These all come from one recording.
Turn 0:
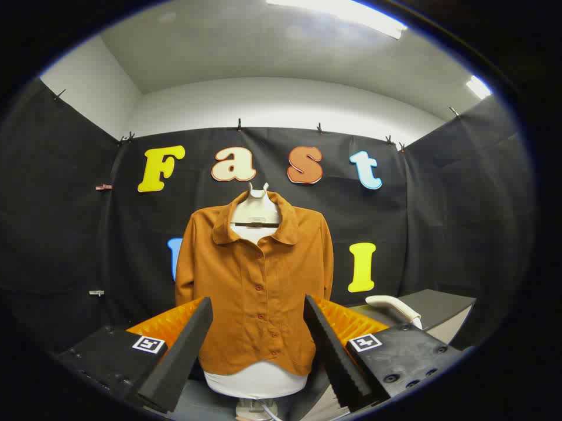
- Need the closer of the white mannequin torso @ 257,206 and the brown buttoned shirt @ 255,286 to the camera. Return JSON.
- {"answer": "brown buttoned shirt"}
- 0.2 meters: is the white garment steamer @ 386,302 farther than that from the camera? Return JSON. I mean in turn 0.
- {"answer": true}
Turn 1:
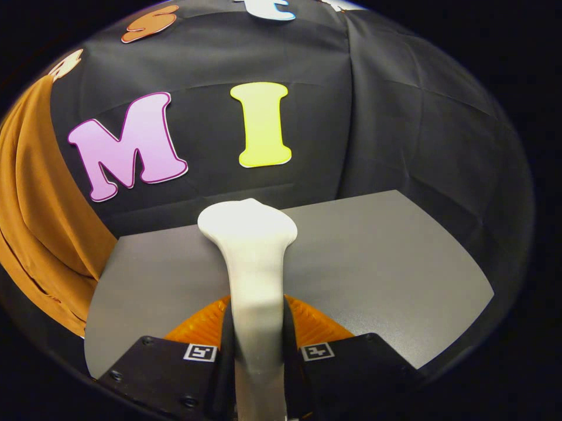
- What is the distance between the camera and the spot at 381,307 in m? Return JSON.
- {"answer_m": 0.14}
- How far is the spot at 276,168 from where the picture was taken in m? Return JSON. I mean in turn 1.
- {"answer_m": 0.63}
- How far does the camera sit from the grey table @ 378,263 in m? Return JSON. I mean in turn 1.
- {"answer_m": 0.18}
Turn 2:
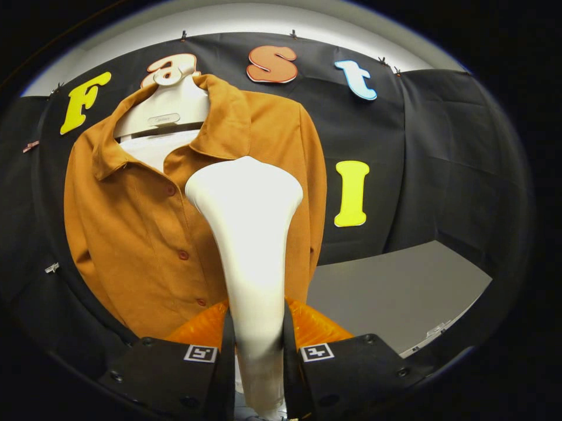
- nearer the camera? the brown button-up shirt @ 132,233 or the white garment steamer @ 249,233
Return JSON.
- {"answer": "white garment steamer"}
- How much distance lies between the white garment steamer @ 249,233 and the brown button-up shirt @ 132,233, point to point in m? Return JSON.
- {"answer_m": 0.20}
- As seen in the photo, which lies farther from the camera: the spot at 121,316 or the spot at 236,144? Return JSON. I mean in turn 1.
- {"answer": "spot at 236,144"}
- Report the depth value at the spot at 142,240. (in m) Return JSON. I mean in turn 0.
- {"answer_m": 0.80}
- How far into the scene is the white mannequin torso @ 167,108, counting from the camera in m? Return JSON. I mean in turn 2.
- {"answer_m": 0.19}
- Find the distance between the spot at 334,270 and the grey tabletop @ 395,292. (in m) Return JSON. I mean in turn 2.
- {"answer_m": 0.15}
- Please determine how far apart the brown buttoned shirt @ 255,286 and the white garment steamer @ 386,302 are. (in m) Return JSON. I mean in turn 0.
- {"answer_m": 0.41}
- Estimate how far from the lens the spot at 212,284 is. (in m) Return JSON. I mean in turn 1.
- {"answer_m": 0.16}
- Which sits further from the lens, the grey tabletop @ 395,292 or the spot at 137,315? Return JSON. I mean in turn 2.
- {"answer": "grey tabletop @ 395,292"}
